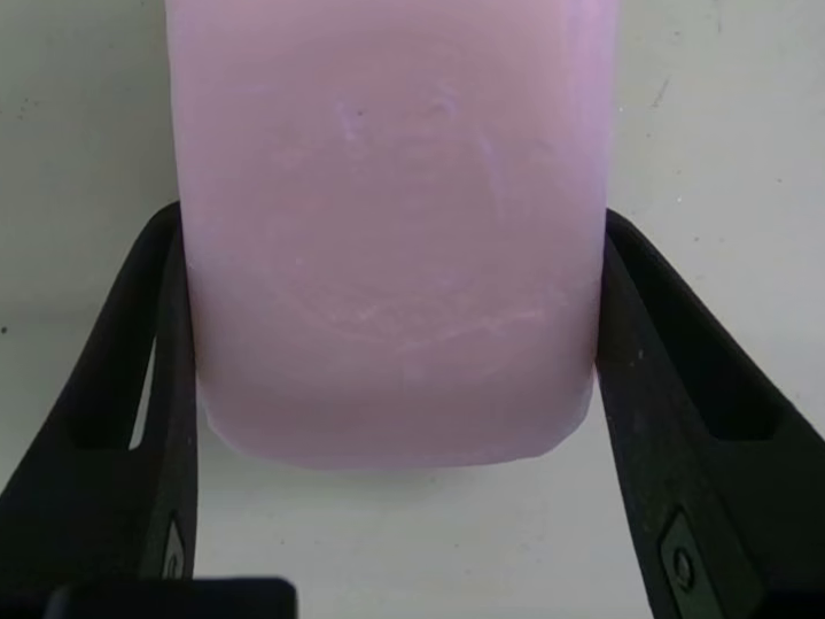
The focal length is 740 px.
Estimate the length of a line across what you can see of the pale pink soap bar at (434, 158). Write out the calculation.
True size ≈ 6.2 cm
Edges: (179, 172), (607, 149)
Apparent size = sqrt((607 - 179)^2 + (172 - 149)^2) = 429 px
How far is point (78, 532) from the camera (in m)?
0.07
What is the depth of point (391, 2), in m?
0.10
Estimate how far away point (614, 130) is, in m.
0.12
